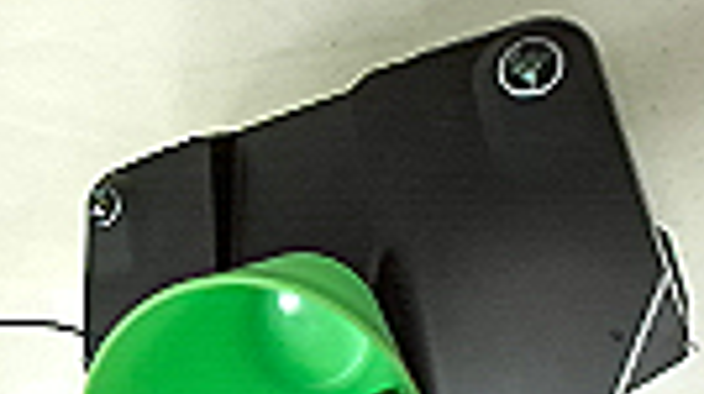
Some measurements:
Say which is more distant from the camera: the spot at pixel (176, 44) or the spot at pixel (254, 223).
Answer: spot at pixel (176, 44)
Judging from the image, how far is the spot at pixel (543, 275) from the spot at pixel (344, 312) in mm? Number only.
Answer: 309
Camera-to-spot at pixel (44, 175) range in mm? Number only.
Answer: 944
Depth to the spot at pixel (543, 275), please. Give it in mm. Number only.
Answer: 398
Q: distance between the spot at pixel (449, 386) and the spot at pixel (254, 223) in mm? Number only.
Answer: 289
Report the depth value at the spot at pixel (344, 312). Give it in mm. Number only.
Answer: 137
